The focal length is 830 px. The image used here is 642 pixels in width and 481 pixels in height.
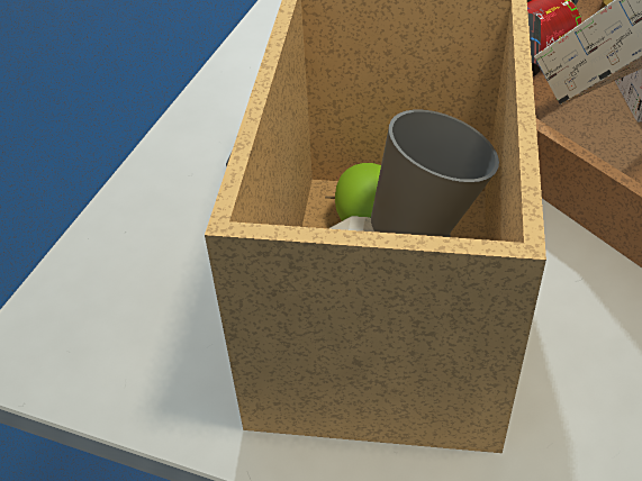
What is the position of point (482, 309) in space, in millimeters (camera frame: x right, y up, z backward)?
(100, -43, -509)

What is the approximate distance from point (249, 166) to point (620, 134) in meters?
0.502

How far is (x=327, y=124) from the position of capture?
31.04 inches

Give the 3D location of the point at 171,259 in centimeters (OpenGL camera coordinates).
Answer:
(-13.9, -1.7, -78.1)

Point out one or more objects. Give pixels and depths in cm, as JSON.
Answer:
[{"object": "cup", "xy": [422, 189], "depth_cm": 61.9}]

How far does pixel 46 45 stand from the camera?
98.56 inches

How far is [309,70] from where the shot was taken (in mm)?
746

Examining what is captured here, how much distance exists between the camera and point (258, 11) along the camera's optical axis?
107.5 cm

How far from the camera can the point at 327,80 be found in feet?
2.464

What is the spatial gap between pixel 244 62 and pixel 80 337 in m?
0.420

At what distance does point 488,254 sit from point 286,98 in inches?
10.01

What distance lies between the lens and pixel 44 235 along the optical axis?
6.414ft

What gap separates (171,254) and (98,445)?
0.638 ft

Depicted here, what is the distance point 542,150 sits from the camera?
78.1cm

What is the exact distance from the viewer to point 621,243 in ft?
2.478
